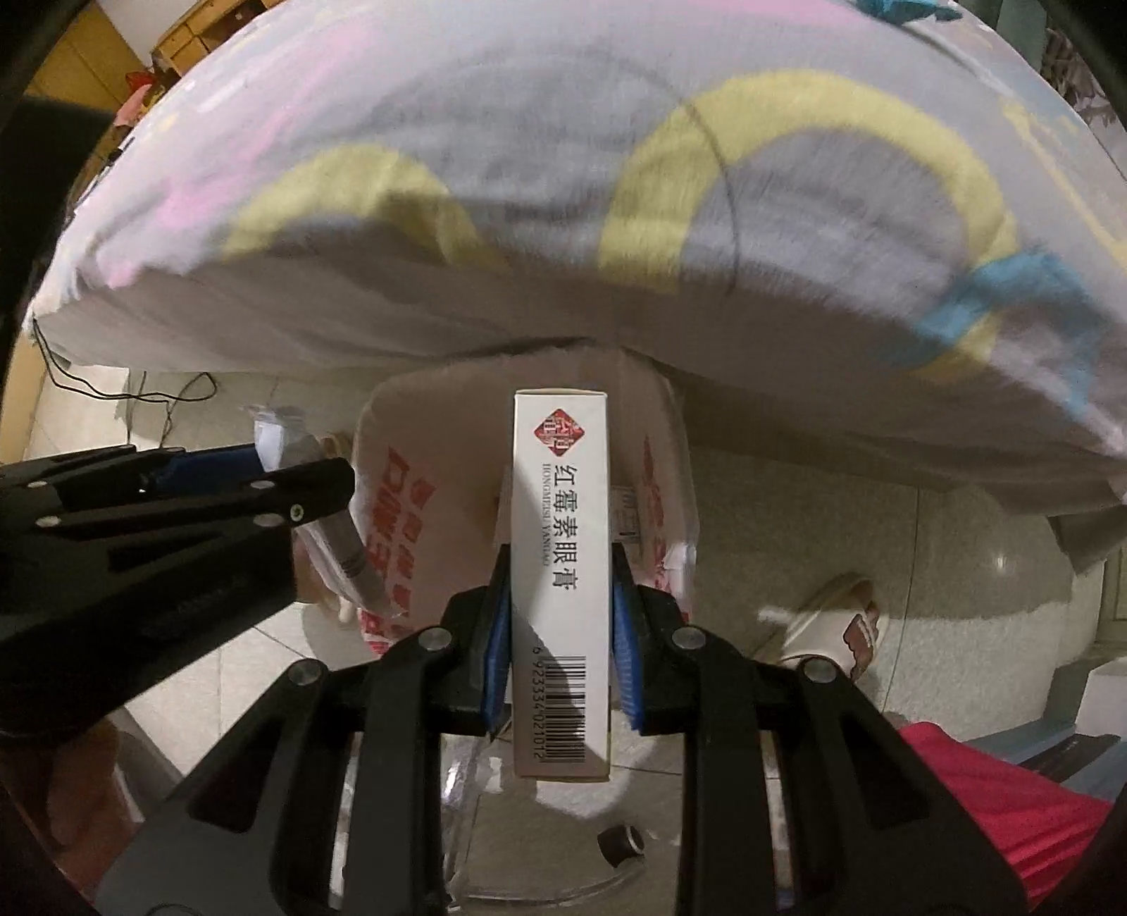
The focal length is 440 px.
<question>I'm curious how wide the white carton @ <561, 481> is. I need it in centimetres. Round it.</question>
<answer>2 cm</answer>
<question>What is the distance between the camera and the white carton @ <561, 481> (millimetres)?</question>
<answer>104 mm</answer>
